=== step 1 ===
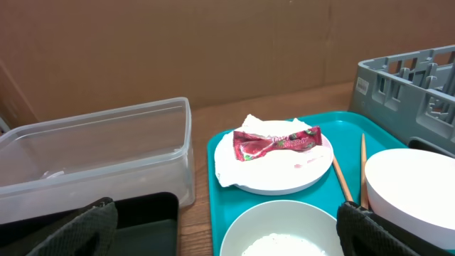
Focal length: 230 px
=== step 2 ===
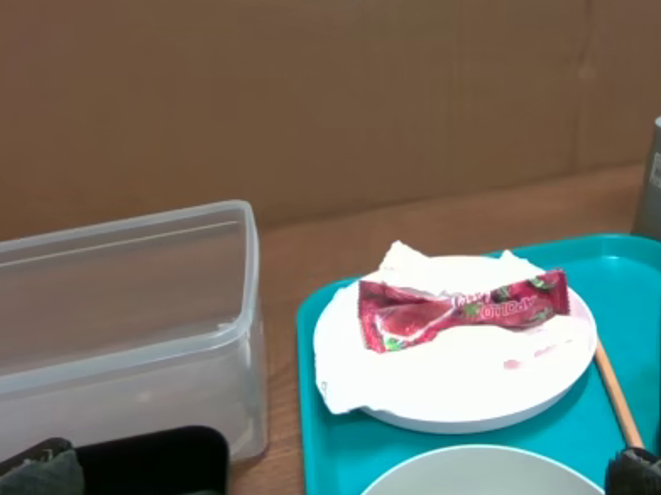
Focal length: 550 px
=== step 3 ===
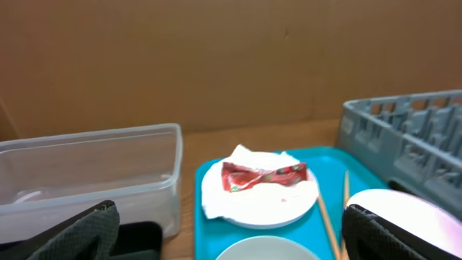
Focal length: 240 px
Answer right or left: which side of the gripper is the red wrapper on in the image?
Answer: Right.
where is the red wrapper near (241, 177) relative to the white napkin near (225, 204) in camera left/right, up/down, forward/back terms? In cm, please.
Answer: Right by 2.5 cm, up by 3.7 cm, forward by 2.2 cm.
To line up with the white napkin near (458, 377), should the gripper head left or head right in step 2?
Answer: Right.
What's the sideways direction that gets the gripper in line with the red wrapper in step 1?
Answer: Right.
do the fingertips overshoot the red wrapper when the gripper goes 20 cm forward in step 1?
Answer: Nope.
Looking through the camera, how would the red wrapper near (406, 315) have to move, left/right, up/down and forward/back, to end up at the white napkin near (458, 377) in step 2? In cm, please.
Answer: Right by 3.1 cm, down by 3.8 cm, back by 2.0 cm.
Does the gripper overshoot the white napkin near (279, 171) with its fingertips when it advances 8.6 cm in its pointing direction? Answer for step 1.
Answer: Nope.
